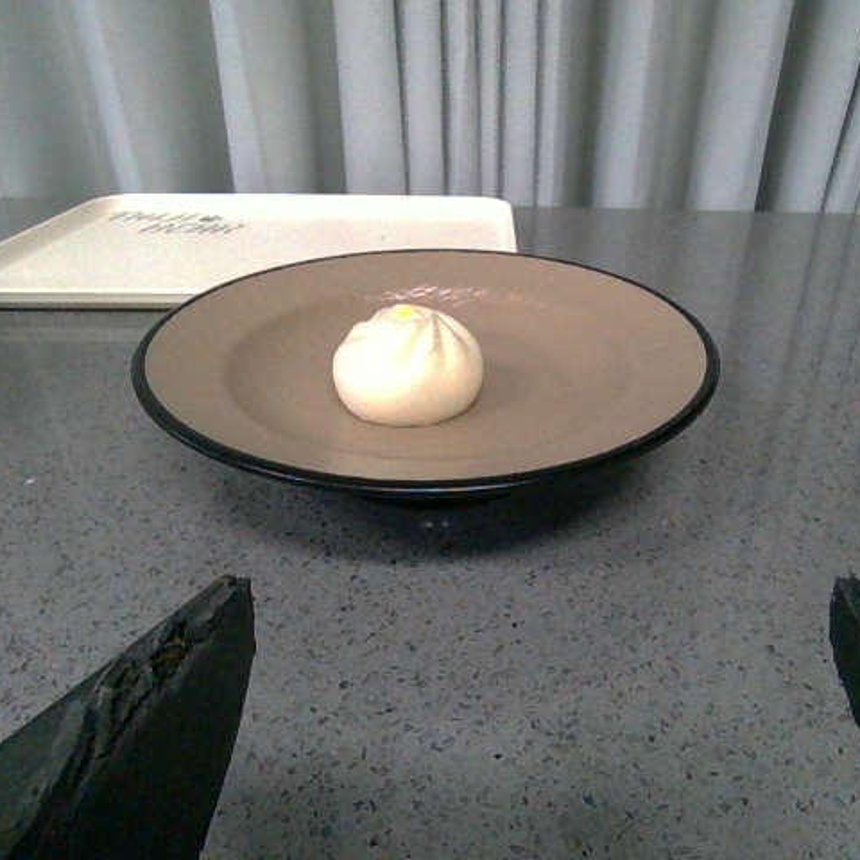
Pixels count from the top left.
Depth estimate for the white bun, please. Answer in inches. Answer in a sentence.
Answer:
I'd say 10.1 inches.
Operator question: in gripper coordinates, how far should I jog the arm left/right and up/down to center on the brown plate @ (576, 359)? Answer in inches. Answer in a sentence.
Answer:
You'd move 1.5 inches to the right and 2.3 inches down.
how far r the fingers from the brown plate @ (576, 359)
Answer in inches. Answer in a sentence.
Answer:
Distance is 9.0 inches.
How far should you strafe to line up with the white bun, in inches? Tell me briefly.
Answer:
1.2 inches to the left or so.
